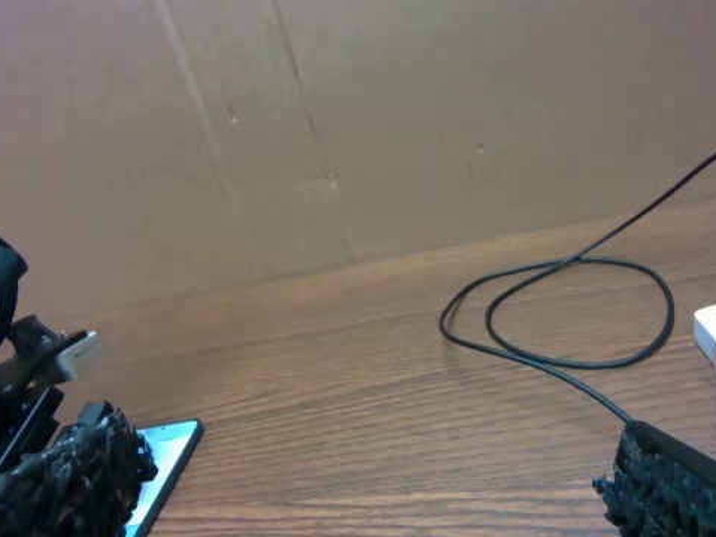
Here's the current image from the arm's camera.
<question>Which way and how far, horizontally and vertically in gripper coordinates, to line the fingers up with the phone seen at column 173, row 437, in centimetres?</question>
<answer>You'd move 17.9 cm left and 23.0 cm down.</answer>
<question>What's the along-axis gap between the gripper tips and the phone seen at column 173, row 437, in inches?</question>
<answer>Something like 9.4 in.</answer>
